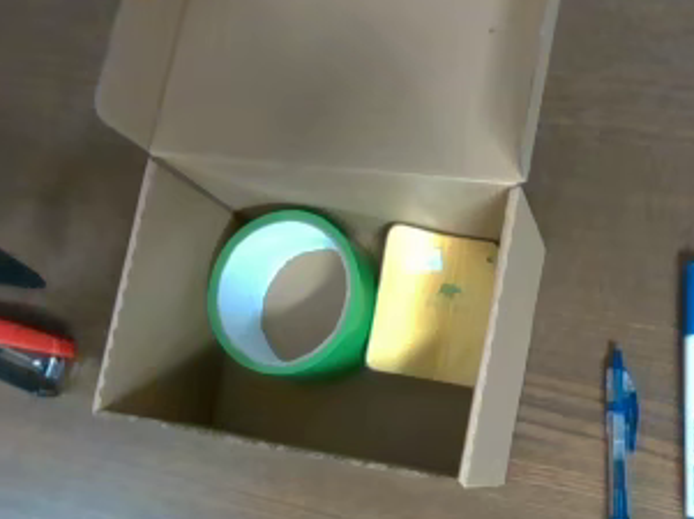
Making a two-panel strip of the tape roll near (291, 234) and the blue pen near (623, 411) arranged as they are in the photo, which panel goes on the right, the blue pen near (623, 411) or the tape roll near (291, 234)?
the blue pen
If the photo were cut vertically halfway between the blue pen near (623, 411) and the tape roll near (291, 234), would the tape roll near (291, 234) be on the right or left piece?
left
